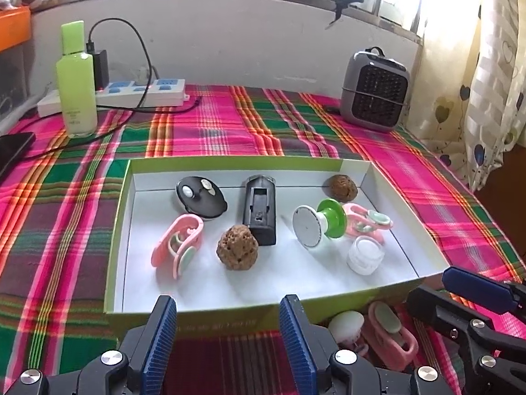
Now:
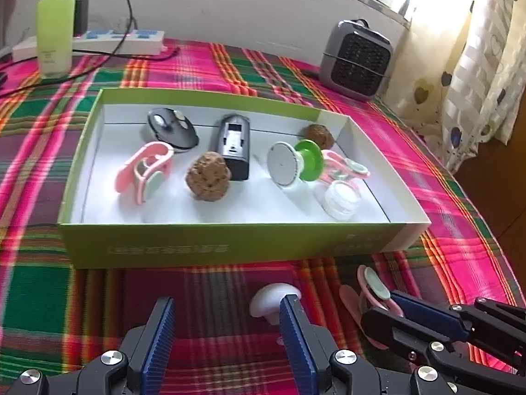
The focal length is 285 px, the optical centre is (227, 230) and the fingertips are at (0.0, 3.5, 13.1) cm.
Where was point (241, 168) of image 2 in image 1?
[268, 235]
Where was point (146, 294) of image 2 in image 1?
[186, 362]
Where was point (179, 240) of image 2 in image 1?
[213, 319]
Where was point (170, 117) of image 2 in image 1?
[198, 186]
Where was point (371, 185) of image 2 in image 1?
[396, 233]
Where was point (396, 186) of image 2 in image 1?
[419, 234]
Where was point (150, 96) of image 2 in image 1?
[176, 163]
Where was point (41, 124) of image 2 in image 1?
[74, 192]
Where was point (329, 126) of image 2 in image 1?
[352, 175]
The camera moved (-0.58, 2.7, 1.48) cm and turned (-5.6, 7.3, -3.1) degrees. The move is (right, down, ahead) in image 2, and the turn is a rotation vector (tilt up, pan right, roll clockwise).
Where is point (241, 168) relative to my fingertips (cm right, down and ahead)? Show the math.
Same point in image 1: (268, 235)
Lens distortion: small
With the camera's turn undone = (268, 235) rotated by (5.6, -7.3, 3.1) degrees = (232, 208)
Disparity in y = 208 − 168 = 40 px
Pixels from centre = 208 − 230 = -22 px
Depth = (focal length × move down − pixels from centre × move ahead) ÷ disparity = (285 × 2.7 − (-22) × 1.48) ÷ 40 = (769.5 − (-32.56)) ÷ 40 = 802.06 ÷ 40 = 20.1 cm
Right of the camera = (x − centre x) × depth ÷ focal length = (241 − 227) × 20.1 ÷ 285 = 1.0 cm
Down from the camera = (y − centre y) × depth ÷ focal length = (168 − 230) × 20.1 ÷ 285 = -4.4 cm
From the fingertips = (right, down, depth) − fingertips = (1.0, -4.4, 20.1) − (0.0, 3.5, 13.1) = (1.0, -7.9, 7.0) cm
Would the fingertips close on that exact spot? no
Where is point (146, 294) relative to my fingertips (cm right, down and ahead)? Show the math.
Same point in image 1: (186, 362)
Lens distortion: too large to triangulate
Depth ≈ 13.7 cm
Right of the camera ≈ -4.0 cm
Down from the camera ≈ 3.2 cm
From the fingertips = (right, down, depth) − fingertips = (-4.0, 3.2, 13.7) − (0.0, 3.5, 13.1) = (-4.0, -0.3, 0.6) cm
Would the fingertips close on that exact spot? maybe
